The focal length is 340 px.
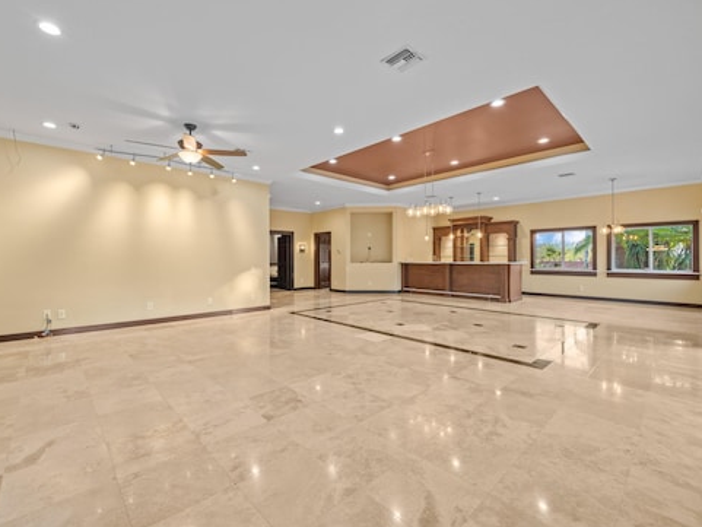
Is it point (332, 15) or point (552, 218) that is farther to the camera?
point (552, 218)

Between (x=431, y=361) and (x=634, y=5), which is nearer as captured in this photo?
(x=634, y=5)

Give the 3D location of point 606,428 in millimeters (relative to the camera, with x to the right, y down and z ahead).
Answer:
(1825, 1185, 2569)

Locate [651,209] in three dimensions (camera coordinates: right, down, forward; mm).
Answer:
(7443, -1366, 8852)

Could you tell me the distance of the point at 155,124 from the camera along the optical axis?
14.5ft

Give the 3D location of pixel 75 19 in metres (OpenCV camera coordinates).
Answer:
(-2.15, -1.90, 2.44)

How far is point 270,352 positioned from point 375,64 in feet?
11.6

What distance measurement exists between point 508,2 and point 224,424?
3.72 metres

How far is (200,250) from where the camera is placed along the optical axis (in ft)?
21.7

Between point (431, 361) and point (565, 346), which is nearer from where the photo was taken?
point (431, 361)

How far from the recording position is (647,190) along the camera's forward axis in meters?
8.88

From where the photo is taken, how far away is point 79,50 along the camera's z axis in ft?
9.16

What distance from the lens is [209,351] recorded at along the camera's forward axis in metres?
4.42

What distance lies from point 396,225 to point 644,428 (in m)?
9.04

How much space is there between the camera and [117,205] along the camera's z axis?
5553 mm

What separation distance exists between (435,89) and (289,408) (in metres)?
3.52

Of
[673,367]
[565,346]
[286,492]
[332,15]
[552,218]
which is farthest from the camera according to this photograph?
[552,218]

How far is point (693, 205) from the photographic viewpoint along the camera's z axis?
837cm

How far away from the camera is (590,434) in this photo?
2.48 metres

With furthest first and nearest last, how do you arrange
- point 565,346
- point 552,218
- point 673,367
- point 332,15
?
point 552,218, point 565,346, point 673,367, point 332,15

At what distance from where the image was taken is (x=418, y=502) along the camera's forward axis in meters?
1.75

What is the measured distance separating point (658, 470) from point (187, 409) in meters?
3.21

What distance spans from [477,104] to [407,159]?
9.51ft
